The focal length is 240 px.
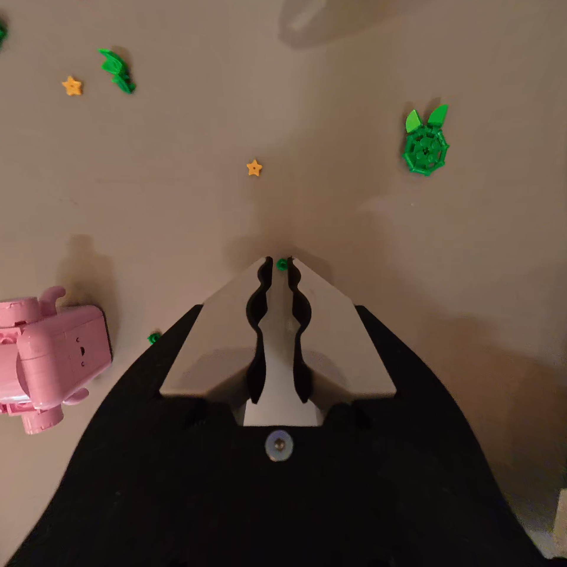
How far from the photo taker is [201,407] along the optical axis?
62 mm

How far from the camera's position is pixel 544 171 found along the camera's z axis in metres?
0.17

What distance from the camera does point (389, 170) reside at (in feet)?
0.54

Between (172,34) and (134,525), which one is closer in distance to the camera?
(134,525)

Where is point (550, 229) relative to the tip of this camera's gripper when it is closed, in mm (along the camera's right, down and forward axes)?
(198, -26, 24)

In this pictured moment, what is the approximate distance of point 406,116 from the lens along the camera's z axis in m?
0.16

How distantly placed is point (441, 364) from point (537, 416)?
4.09 inches

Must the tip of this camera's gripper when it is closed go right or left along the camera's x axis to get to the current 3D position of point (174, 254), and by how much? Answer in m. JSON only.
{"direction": "left", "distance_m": 0.075}

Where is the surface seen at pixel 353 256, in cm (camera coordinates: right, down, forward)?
(5.1, -2.0, 17.2)

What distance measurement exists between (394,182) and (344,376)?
0.15 m

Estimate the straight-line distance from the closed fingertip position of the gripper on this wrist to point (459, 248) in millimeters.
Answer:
132

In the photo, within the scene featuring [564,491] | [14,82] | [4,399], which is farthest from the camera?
[564,491]

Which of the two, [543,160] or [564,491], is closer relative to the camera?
[543,160]

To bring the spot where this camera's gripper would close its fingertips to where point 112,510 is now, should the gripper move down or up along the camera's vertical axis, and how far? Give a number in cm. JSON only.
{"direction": "down", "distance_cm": 5.4}

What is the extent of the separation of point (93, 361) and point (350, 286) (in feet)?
0.59

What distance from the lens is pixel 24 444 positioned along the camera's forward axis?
17.9cm

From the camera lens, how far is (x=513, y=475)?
0.694 ft

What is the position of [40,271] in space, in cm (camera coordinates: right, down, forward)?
(-16.4, -0.8, 16.0)

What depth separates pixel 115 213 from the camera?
6.20 inches

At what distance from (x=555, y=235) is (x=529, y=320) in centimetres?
6.6

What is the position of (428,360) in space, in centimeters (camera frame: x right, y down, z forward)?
(11.5, 6.1, 18.9)

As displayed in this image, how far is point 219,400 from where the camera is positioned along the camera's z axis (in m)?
0.06

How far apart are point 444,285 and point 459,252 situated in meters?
0.03

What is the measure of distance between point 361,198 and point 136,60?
16.3cm

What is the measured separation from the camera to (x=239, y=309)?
0.09 meters

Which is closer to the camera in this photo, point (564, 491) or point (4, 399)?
point (4, 399)

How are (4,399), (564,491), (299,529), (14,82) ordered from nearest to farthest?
(299,529) → (4,399) → (14,82) → (564,491)
